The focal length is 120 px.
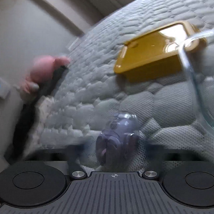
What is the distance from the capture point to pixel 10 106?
32.03 inches

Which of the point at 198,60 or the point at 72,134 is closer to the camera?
the point at 198,60

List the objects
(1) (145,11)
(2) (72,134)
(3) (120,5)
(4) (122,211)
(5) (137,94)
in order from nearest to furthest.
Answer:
(4) (122,211)
(5) (137,94)
(2) (72,134)
(1) (145,11)
(3) (120,5)

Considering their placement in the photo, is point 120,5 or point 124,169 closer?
point 124,169

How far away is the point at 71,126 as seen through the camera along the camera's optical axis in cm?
30.4

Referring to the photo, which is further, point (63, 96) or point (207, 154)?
point (63, 96)

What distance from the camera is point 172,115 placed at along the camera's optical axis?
5.62 inches

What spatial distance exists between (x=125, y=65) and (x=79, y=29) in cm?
146.5

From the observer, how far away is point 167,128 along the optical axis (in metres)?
0.139

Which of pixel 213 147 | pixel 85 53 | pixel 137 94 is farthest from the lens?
pixel 85 53

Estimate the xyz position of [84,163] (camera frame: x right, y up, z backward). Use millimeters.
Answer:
(-43, -103, -206)

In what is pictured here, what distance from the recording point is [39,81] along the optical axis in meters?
0.762

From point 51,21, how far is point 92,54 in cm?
119.1

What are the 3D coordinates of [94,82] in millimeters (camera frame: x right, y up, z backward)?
(-36, 69, -345)

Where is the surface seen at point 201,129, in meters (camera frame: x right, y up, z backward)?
(0.105, -0.025, -0.107)

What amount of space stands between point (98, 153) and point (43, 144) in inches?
13.52

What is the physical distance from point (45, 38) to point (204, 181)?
1510 mm

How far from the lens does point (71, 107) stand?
36.2 cm

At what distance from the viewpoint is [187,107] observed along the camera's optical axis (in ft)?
0.433

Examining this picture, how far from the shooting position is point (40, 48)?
1.057m

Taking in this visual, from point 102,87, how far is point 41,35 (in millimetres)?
1295

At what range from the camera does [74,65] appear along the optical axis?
654mm

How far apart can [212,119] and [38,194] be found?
0.543 ft
